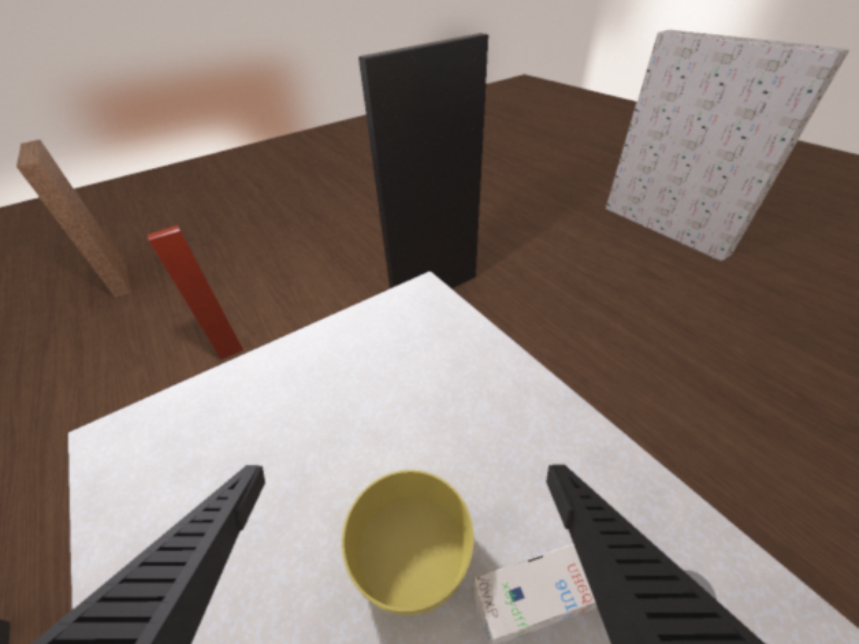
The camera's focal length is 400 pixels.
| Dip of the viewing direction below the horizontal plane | 43° |
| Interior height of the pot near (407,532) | 0.05 metres |
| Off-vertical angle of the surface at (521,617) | 90° |
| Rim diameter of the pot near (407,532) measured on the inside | 0.13 metres |
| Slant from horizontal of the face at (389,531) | 0° |
